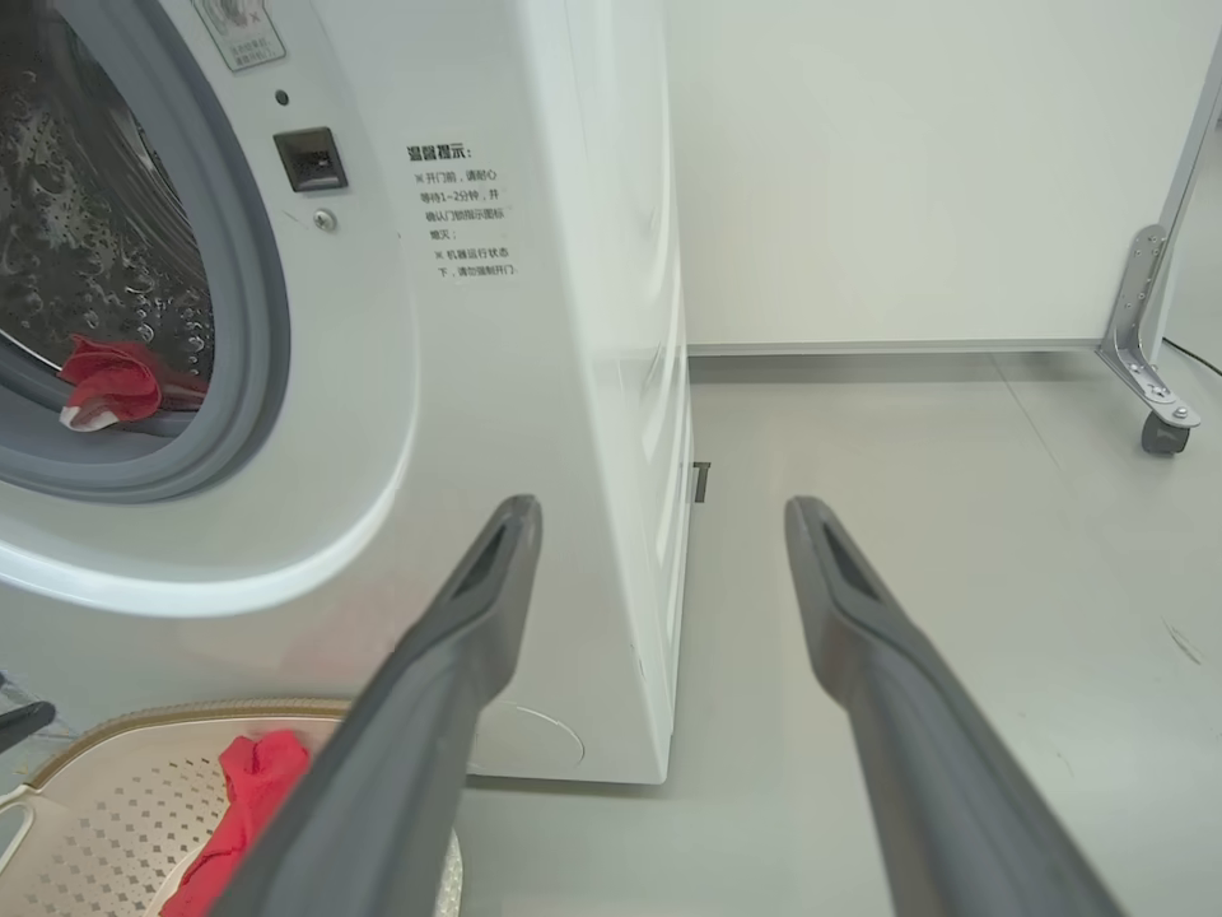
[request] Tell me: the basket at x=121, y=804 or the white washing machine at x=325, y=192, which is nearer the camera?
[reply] That's the white washing machine.
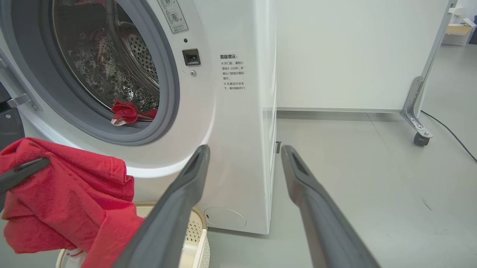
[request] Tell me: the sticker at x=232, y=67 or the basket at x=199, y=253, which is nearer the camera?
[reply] That's the sticker.
